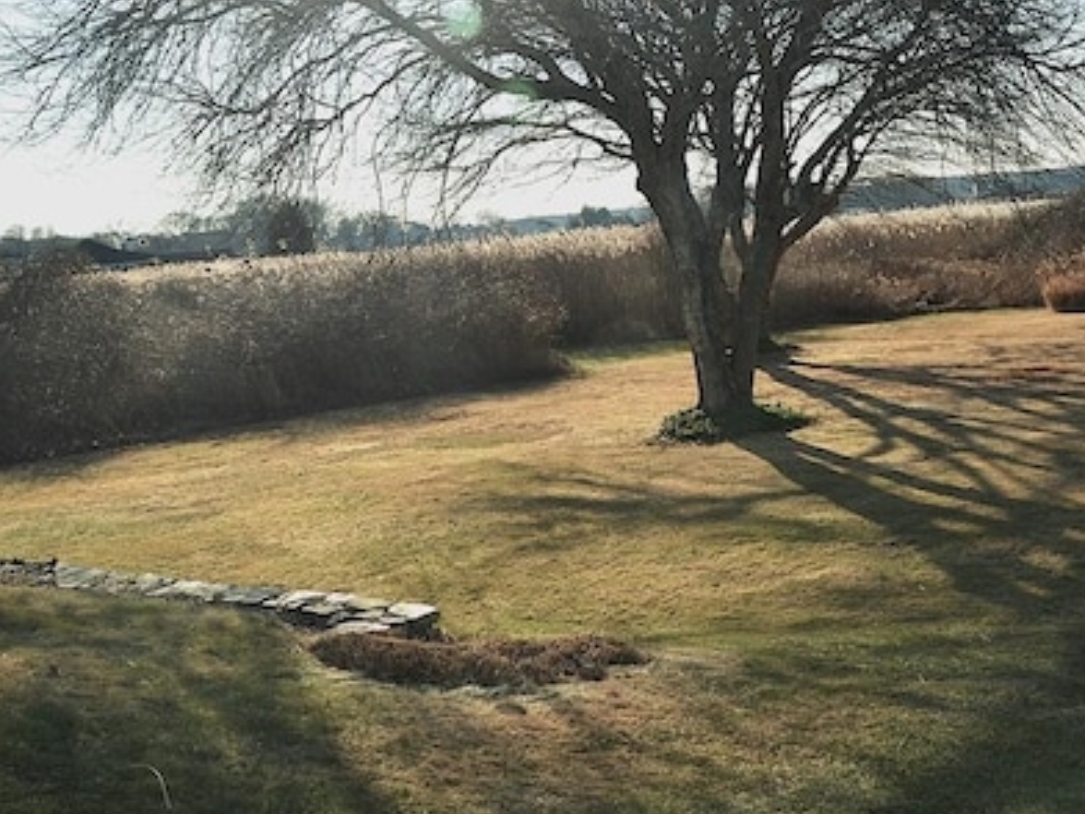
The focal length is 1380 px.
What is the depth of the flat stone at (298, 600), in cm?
754.7
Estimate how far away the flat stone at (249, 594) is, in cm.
767.2
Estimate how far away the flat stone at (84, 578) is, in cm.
819.9
